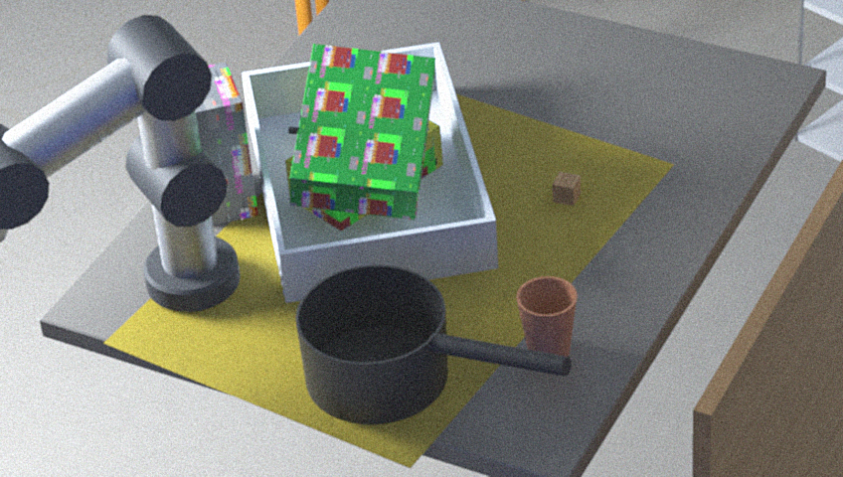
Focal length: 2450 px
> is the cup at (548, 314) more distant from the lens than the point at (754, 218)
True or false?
False.
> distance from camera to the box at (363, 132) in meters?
2.96
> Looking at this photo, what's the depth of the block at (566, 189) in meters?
3.03
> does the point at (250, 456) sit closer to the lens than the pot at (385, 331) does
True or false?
False.
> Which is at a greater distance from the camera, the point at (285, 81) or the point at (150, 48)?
point at (285, 81)
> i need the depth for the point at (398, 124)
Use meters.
2.97
